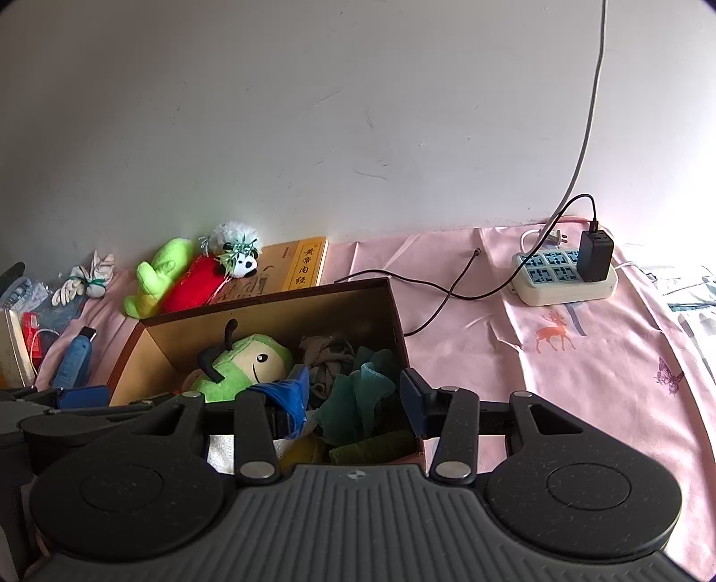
Checking: how far is the brown cardboard box at (394, 313) from my camera right now (millimeters)? Number only.
306
Looking at this photo, what's the depth of the teal cloth at (362, 398) (millimeters)? Number only.
262
What depth does the camera see the green plush bug at (250, 362) at (millimeters)? Number only.
318
Distance of the power strip at (564, 277) from the lens (millimeters)? Number only.
397
Where along the depth axis is the spot at pixel (164, 531), counting from the camera (millimeters)? Number only.
33
Which is at a greater distance from the camera, the spot at pixel (602, 99) or the spot at pixel (602, 195)?
spot at pixel (602, 195)
